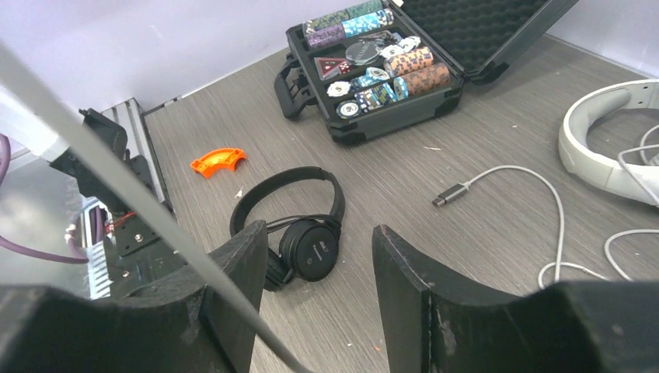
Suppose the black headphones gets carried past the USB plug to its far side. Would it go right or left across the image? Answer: right
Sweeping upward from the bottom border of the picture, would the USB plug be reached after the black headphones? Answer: yes
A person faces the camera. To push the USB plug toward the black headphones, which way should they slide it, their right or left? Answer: right
